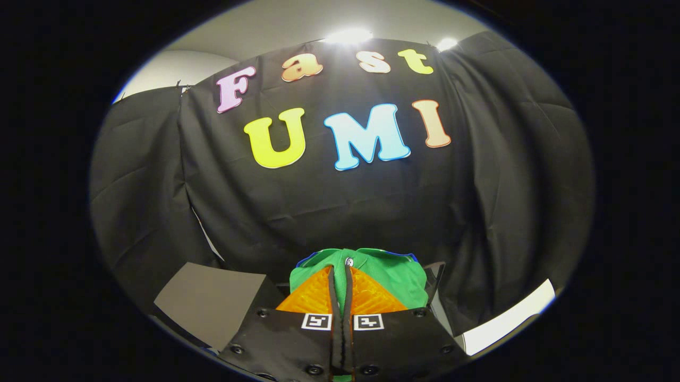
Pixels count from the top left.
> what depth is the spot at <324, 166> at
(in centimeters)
78.1
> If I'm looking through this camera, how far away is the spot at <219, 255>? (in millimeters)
808
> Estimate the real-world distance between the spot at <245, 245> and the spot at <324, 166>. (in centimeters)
69.9
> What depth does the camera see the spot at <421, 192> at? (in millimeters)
805
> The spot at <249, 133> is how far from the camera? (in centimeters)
71.9
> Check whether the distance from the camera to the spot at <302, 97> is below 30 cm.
No
